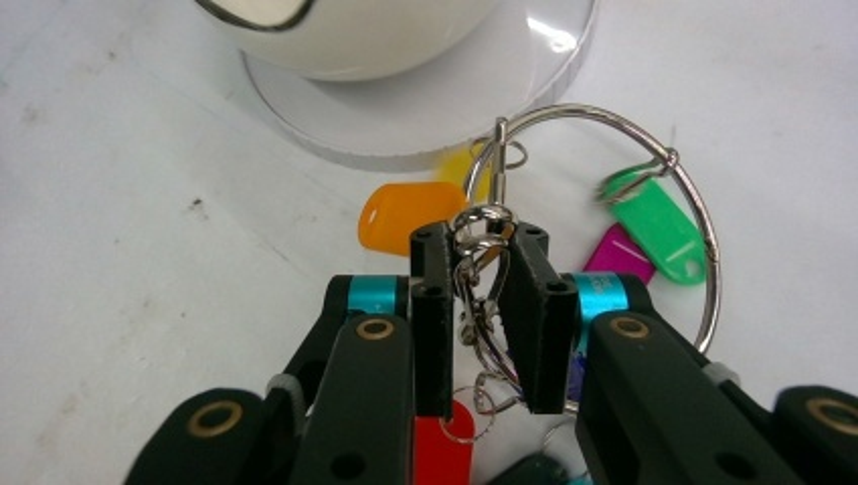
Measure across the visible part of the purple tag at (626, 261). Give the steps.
Physical size ≈ 2.1 cm
Opposite edges: (598, 244), (649, 276)
Size in the image = sqrt((649 - 598)^2 + (276 - 244)^2) = 60 px
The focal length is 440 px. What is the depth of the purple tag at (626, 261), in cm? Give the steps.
Distance = focal length * physical size / size in the image = 440 * 2.1 / 60 = 15.4 cm
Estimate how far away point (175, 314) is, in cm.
19.1
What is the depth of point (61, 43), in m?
0.252
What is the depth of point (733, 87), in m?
0.174
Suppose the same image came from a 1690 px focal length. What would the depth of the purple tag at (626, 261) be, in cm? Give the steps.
Distance = focal length * physical size / size in the image = 1690 * 2.1 / 60 = 59.1 cm
